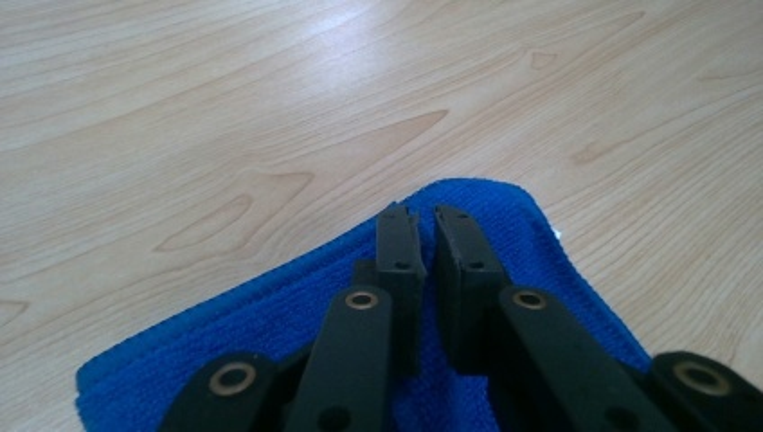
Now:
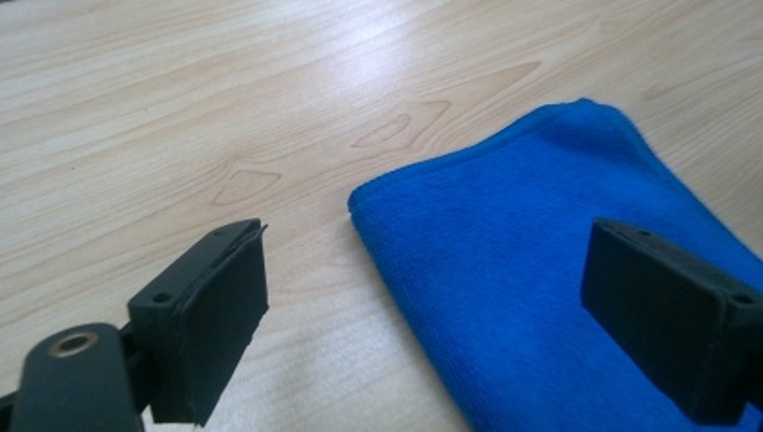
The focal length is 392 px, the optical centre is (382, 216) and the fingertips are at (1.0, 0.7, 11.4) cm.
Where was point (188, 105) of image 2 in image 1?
out of view
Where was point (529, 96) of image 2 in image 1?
[427, 162]
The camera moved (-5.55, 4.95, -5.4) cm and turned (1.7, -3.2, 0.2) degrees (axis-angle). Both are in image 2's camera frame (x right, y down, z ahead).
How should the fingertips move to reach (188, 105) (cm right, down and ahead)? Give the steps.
In image 1: out of view, so can't triangulate
Depth: about 19.5 cm
Right of the camera = (x - centre x) * depth / focal length = (188 - 382) * 19.5 / 392 = -9.7 cm
Down from the camera = (y - centre y) * depth / focal length = (105 - 216) * 19.5 / 392 = -5.5 cm
From the fingertips = (right, down, depth) - fingertips = (-9.7, -5.5, 19.5) - (1.0, 0.7, 11.4) = (-10.7, -6.2, 8.1) cm
Is that point where the fingertips would close? no
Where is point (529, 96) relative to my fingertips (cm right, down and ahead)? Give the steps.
In image 1: (427, 162)
Lens distortion: small
Corrected for the turn = (427, 162) rotated by (-1.7, 3.2, -0.2) degrees = (449, 173)
Disparity in x = 449 - 529 = -80 px
Pixels from centre = 449 - 382 = 67 px
Depth = (focal length * move right - pixels from centre * move ahead) / disparity = (392 * (-5.55) - 67 * (-5.4)) / (-80) = (-2175.6 - (-361.8)) / (-80) = -1813.8 / (-80) = 22.7 cm
Right of the camera: about 8.7 cm
Down from the camera: about -7.0 cm
From the fingertips = (right, down, depth) - fingertips = (8.7, -7.0, 22.7) - (1.0, 0.7, 11.4) = (7.7, -7.7, 11.3) cm
Is that point where the fingertips would close? no
